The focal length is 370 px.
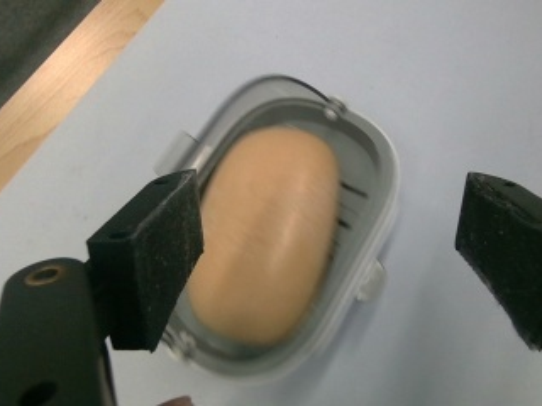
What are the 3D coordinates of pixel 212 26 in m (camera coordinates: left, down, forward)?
(0.038, -0.117, 0.247)

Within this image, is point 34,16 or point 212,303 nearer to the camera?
point 212,303

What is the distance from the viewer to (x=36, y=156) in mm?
234

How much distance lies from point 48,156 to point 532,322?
25.3cm

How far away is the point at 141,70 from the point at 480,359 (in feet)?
0.84

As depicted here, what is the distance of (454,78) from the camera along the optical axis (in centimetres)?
21.4

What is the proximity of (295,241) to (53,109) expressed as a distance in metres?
0.21

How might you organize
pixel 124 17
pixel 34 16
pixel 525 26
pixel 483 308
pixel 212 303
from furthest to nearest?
pixel 34 16, pixel 124 17, pixel 525 26, pixel 483 308, pixel 212 303

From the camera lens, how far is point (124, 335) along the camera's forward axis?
0.08 metres

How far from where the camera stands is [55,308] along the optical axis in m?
0.07

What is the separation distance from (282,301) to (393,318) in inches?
2.63

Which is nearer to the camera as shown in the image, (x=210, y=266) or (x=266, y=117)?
(x=210, y=266)

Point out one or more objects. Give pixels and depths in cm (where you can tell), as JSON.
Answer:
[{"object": "clear dish", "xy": [375, 220]}, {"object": "tan oval soap", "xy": [266, 232], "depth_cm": 16.0}]

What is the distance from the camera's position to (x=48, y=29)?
3.508 ft

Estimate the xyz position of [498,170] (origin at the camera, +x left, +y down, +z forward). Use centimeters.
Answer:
(-12.9, -1.9, 19.6)

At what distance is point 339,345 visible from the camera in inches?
7.21

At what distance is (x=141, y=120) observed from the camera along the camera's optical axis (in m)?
0.23

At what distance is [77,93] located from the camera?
0.27 m
